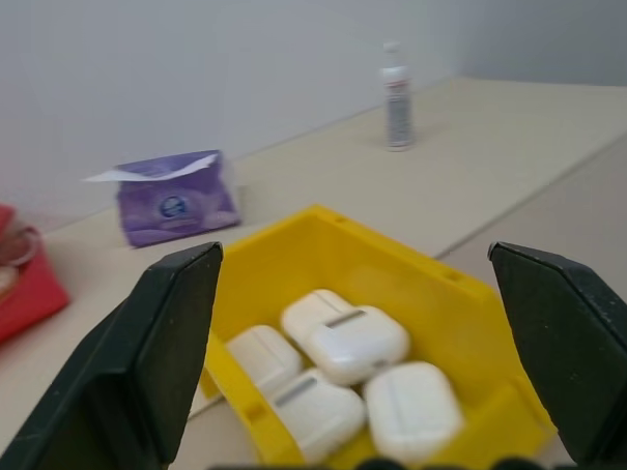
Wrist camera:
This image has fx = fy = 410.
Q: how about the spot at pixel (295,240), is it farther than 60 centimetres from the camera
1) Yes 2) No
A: 2
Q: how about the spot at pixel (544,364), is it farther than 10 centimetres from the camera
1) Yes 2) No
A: 2
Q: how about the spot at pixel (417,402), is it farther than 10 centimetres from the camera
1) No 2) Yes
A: 2
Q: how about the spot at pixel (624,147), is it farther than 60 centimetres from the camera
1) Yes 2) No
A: 2
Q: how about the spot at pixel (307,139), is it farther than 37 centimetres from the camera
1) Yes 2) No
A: 1
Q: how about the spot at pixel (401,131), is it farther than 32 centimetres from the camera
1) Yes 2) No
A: 1
